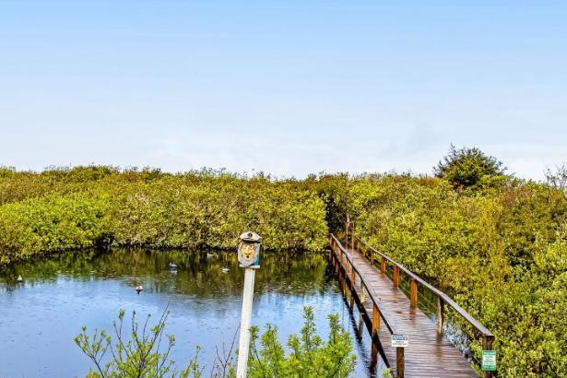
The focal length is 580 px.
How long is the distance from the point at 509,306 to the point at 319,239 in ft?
91.0

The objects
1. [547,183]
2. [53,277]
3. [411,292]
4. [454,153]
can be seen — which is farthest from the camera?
[454,153]

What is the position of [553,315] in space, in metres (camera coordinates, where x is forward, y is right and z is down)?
(10.25, 4.58, 2.19)

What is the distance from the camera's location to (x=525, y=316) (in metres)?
11.5

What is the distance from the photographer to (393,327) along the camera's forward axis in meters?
15.1

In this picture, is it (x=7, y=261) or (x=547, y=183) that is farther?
(x=7, y=261)

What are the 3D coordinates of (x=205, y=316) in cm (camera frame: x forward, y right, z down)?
(1881, -260, 421)

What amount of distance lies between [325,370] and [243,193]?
32340 mm

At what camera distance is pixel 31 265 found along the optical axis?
28.9m

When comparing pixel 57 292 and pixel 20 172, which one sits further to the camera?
pixel 20 172

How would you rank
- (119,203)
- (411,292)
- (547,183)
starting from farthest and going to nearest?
(119,203) → (547,183) → (411,292)

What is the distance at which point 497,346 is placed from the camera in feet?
40.1

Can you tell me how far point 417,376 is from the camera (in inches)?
449

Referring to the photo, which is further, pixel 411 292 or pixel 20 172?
pixel 20 172

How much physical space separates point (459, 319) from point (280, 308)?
6966mm

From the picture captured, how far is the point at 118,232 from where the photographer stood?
3895 centimetres

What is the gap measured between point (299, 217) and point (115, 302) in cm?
2062

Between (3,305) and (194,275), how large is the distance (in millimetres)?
9955

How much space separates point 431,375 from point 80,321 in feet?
36.2

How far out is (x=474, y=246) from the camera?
78.9 ft

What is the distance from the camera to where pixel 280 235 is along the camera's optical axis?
130ft

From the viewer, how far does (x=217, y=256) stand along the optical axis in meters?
35.2

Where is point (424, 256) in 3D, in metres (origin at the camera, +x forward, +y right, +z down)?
(26.65, 6.27, 3.10)
